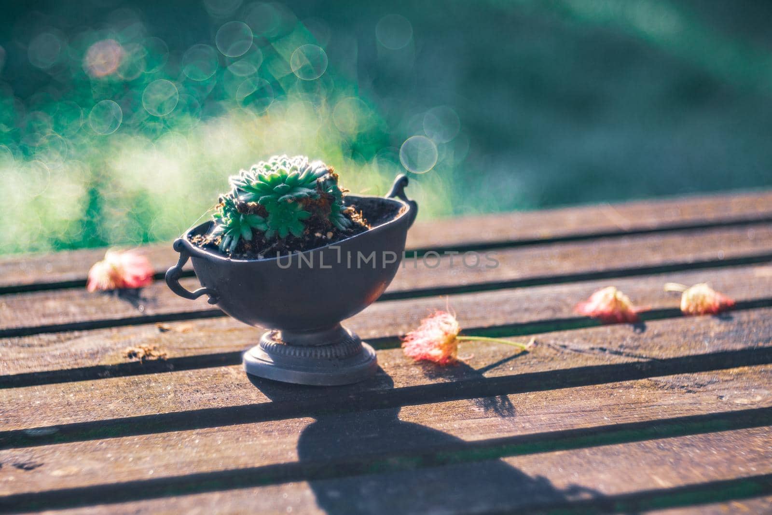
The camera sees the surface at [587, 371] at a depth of 67.4 centimeters.
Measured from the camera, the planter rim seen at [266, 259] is 61.0 centimeters away.
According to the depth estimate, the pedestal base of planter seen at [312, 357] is 66.2 centimeters from the camera.
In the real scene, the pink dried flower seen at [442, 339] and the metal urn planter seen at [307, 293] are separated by 11.2 centimeters, point to point.
